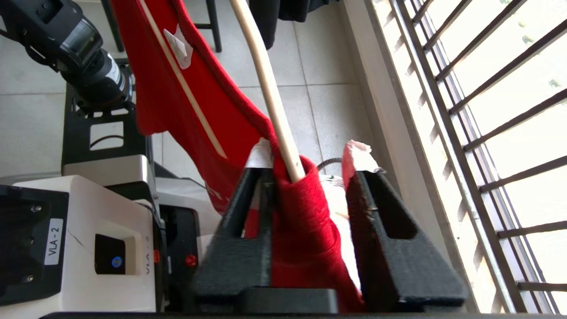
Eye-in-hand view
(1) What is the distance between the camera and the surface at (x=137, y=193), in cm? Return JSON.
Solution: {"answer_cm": 48.7}
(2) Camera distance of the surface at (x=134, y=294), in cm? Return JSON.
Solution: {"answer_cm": 37.1}
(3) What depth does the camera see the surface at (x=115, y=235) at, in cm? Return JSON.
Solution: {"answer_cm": 40.9}
